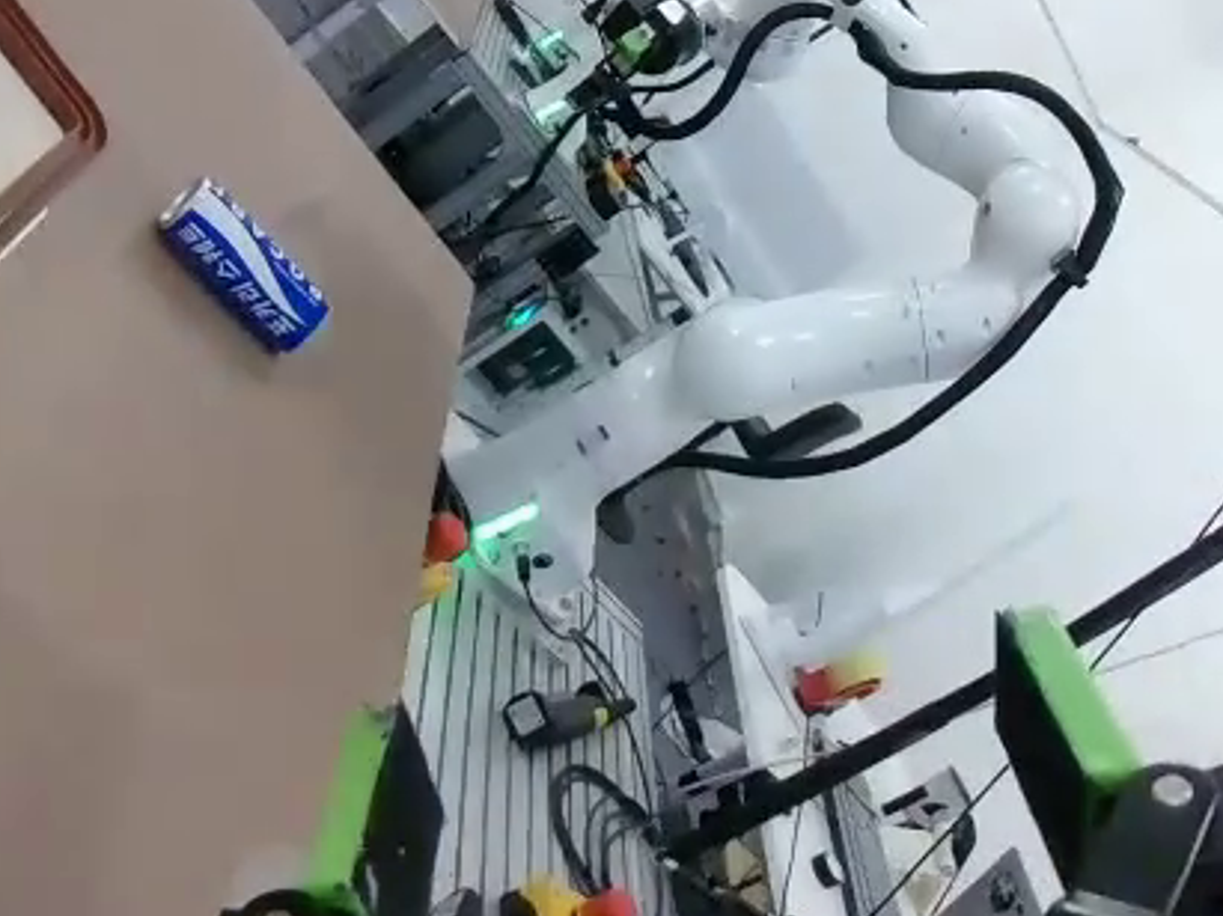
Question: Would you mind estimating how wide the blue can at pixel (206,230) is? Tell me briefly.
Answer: The physical width of the blue can at pixel (206,230) comes out to 6 cm.

